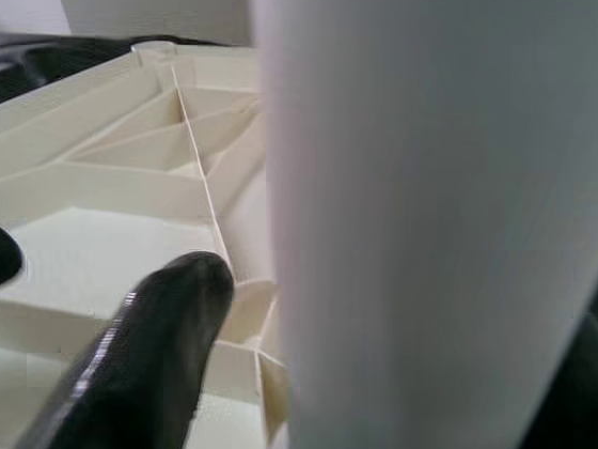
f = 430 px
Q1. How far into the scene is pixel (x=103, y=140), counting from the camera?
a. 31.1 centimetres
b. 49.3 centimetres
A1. a

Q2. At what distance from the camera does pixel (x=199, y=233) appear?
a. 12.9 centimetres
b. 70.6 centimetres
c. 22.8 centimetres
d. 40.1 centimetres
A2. c

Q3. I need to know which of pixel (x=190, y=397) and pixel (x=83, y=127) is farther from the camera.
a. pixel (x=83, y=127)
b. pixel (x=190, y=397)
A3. a

